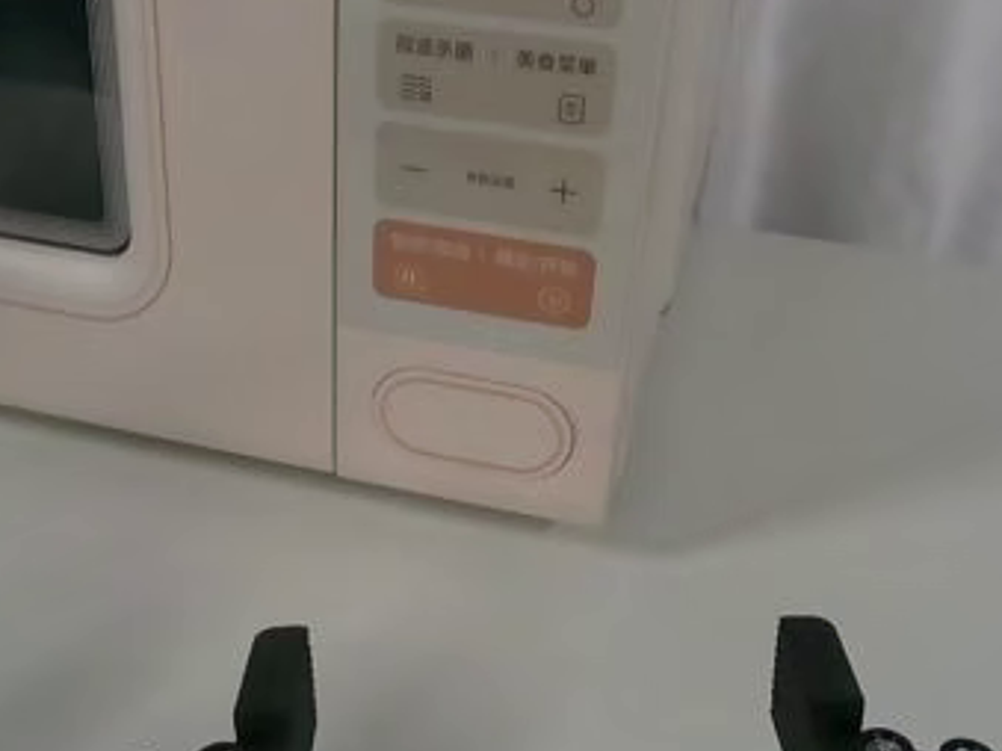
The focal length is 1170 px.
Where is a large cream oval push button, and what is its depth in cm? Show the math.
Location: (447, 418)
Edges: (377, 402), (574, 441)
Size in the image = √((574 − 377)² + (441 − 402)²) = 201 px
Actual size ≈ 5.7 cm
Depth = focal length × actual size / size in the image = 1170 × 5.7 / 201 = 33.2 cm
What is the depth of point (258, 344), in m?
0.334
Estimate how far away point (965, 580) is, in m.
0.345
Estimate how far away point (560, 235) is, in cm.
29.6
